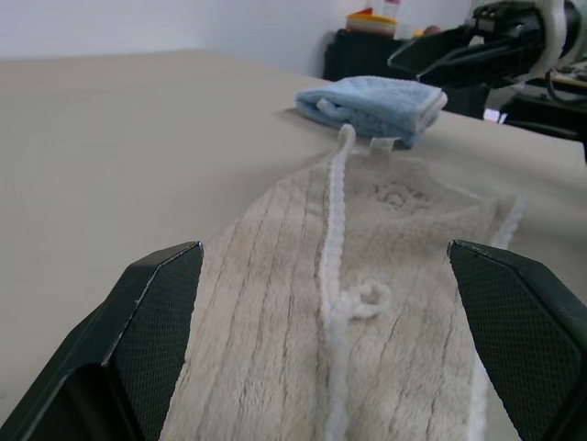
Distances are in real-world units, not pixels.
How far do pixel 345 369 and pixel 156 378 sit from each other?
9.2 centimetres

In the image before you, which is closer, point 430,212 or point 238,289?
point 238,289

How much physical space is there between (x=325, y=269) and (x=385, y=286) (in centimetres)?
3.3

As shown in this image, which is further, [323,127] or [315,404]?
[323,127]

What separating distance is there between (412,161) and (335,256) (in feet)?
0.680

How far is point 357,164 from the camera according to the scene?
341mm

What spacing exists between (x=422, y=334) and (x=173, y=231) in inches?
5.67

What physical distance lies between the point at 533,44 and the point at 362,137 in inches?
7.59

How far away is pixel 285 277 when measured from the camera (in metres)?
0.181

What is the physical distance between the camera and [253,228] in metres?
0.216

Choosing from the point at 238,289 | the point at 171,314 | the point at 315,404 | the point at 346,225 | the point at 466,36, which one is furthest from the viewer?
the point at 466,36

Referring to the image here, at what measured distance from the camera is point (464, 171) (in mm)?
367

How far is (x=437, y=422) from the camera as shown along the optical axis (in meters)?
0.129

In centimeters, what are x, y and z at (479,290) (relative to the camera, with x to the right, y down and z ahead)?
(4.5, 1.7, 8.6)

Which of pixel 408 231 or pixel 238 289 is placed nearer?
pixel 238 289

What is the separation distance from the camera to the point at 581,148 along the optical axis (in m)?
0.519

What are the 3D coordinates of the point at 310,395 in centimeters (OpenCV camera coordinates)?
(0.6, 6.3, 13.1)

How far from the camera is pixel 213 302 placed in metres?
0.160

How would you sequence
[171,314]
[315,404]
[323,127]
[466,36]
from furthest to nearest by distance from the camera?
[323,127] > [466,36] > [315,404] > [171,314]

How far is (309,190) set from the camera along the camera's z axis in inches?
10.09

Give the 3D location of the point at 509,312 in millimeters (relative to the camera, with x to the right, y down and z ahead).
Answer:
(45, 19, 74)

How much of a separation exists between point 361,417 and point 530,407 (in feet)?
0.240

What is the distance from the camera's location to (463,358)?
0.156 meters
